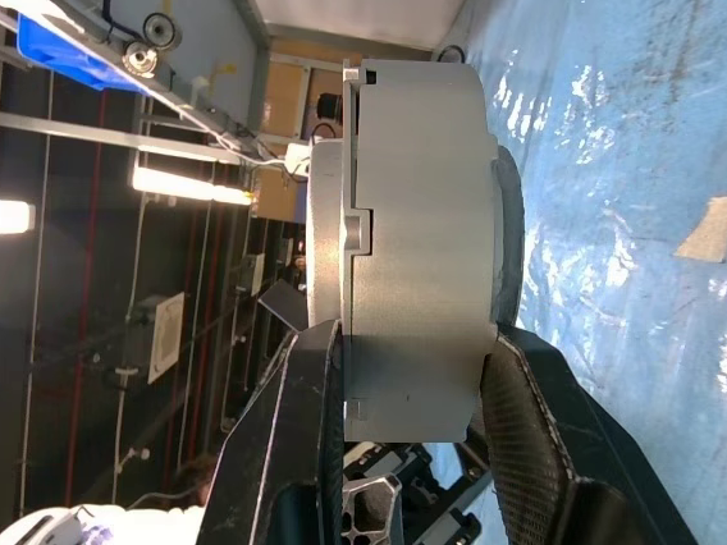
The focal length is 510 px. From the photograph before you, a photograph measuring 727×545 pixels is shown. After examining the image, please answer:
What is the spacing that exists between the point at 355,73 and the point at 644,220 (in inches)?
7.77

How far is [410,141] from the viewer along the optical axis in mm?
92

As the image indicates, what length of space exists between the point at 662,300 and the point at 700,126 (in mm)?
75

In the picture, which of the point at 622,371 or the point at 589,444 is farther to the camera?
the point at 622,371

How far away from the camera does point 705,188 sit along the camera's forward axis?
203mm

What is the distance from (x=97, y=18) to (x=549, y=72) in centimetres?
45.5

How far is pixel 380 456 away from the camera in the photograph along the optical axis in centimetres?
20.7

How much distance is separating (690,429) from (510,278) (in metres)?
0.148

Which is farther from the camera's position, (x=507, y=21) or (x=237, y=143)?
(x=237, y=143)

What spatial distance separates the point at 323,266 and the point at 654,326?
0.183 m

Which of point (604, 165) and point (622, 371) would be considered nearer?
point (622, 371)

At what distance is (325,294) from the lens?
0.097m

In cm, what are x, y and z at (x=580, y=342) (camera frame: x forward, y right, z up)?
(28.2, 12.1, -3.9)

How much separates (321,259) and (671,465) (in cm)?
17.9

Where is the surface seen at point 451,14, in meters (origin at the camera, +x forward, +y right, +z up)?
(0.961, 0.166, 0.487)

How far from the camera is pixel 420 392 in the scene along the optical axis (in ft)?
0.315

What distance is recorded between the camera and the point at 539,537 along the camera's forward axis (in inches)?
2.61

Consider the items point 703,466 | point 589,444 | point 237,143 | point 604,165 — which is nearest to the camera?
point 589,444

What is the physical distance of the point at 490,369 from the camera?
0.298 ft

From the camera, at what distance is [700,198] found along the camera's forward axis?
20.5cm

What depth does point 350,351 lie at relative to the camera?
0.299 feet

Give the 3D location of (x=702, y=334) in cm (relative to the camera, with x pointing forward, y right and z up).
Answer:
(19.2, 12.8, -2.4)

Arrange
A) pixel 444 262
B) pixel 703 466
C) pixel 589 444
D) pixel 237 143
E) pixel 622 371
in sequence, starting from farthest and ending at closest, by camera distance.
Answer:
pixel 237 143 → pixel 622 371 → pixel 703 466 → pixel 444 262 → pixel 589 444
